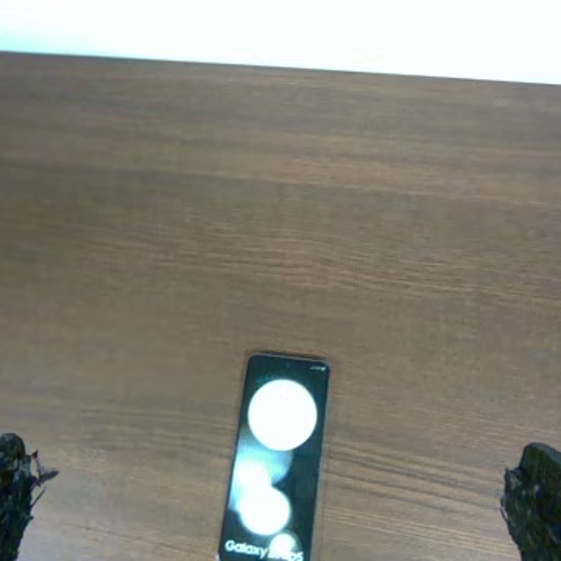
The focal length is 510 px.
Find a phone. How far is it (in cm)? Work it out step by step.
Position in the image: (268, 524)
Endpoints: (234, 455), (320, 465)
Size in pixels = sqrt((320 - 234)^2 + (465 - 455)^2) = 87 px
Actual size: about 7.0 cm
Distance = focal length * actual size / size in pixels = 510 * 7.0 / 87 = 41.0 cm
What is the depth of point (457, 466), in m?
0.397
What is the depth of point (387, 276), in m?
0.462
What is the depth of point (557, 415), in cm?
40.4
